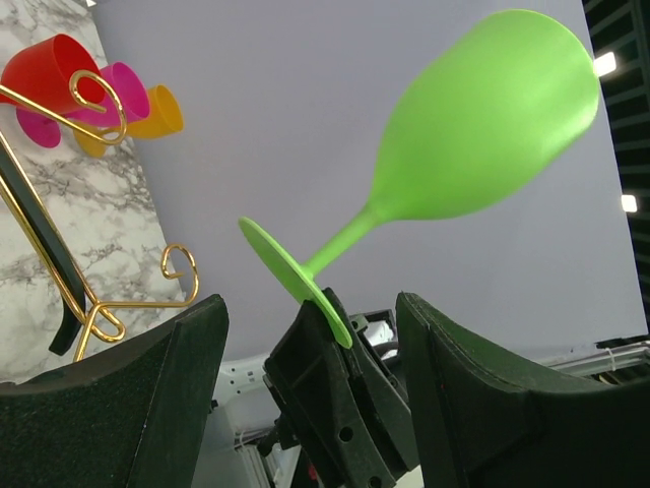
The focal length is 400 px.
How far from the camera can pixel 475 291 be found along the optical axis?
0.835m

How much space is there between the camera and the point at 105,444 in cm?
6.7

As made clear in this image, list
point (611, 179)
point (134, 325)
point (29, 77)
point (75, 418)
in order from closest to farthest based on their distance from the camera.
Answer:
point (75, 418), point (29, 77), point (134, 325), point (611, 179)

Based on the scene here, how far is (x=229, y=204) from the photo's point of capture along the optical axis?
0.888 m

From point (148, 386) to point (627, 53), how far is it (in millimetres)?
2871

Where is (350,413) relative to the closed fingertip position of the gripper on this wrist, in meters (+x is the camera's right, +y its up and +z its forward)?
(0.019, -0.068, 0.061)

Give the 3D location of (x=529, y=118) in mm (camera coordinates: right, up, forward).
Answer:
(87, 57, 172)

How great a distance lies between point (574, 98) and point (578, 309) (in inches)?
30.37

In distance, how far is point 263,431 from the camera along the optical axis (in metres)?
0.934

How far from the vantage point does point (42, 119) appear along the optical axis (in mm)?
603

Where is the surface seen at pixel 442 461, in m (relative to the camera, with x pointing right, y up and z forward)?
(0.026, -0.048, 0.090)

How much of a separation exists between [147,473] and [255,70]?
0.881 metres

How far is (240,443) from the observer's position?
0.927 m

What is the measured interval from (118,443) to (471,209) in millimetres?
168

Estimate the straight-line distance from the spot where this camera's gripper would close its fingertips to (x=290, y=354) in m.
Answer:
0.093

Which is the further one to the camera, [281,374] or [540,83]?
[281,374]

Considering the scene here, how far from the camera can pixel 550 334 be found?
2.704ft

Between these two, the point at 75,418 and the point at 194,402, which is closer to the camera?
the point at 75,418

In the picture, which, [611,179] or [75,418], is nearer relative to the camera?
[75,418]

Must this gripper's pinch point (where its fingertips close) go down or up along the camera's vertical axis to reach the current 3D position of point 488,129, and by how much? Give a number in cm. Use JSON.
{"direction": "up", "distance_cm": 6.9}

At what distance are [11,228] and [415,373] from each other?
60.4 centimetres

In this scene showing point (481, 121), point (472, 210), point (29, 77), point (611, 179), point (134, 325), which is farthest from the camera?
point (611, 179)

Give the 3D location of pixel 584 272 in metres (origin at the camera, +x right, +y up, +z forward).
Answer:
(0.517, -0.048, 0.797)

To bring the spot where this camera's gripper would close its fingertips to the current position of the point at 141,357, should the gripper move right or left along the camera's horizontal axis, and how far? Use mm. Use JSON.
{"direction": "left", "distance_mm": 33}

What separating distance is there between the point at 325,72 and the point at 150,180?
45.8cm

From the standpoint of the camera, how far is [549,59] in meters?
0.174

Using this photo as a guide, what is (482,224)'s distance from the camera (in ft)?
2.670
